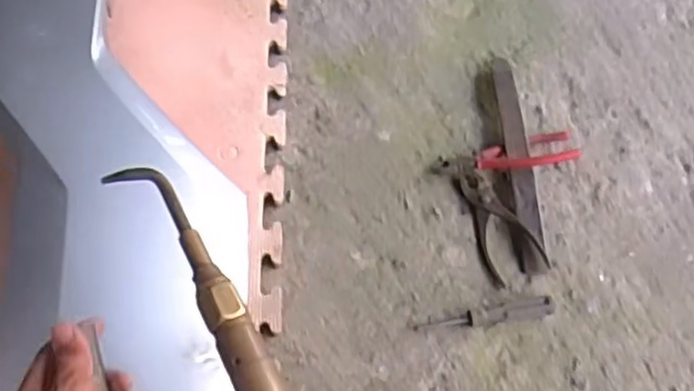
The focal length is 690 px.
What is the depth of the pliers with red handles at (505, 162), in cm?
83.0
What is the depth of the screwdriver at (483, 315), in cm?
72.8
